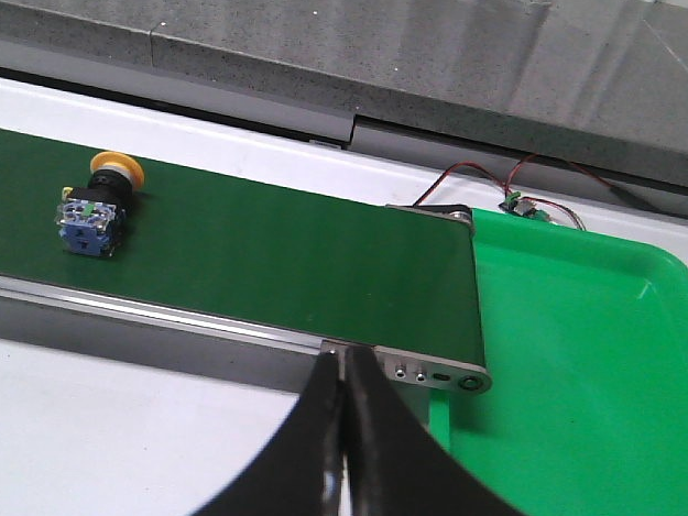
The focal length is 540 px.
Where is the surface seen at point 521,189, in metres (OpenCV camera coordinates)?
(0.207, -0.080, 0.633)

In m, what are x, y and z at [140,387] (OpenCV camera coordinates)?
(-0.140, 0.089, 0.377)

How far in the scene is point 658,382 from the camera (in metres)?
0.46

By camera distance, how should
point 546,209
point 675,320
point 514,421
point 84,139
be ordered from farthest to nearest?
point 546,209
point 84,139
point 675,320
point 514,421

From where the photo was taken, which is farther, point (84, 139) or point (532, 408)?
point (84, 139)

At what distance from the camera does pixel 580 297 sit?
1.694ft

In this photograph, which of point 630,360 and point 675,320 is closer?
point 630,360

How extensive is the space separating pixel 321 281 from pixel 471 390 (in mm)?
124

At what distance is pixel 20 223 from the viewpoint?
1.217 feet

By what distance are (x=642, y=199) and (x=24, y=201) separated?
0.62 meters

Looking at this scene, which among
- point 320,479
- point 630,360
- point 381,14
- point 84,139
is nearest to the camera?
point 320,479

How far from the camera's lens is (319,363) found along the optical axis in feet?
0.34

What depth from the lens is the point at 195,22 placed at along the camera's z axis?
59.5cm

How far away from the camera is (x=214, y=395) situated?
0.38 meters

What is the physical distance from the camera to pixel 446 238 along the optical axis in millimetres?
441

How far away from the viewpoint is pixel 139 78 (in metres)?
0.60

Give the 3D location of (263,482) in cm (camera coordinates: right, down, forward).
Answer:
(-1.0, 2.8, 6.8)

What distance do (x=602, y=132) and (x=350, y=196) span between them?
0.896 feet

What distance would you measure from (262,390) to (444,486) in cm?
34.1

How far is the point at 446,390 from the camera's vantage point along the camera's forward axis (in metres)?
0.38

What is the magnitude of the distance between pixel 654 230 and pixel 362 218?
0.38 metres

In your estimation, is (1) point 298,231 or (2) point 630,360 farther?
(2) point 630,360

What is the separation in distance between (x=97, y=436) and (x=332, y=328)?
0.535 feet
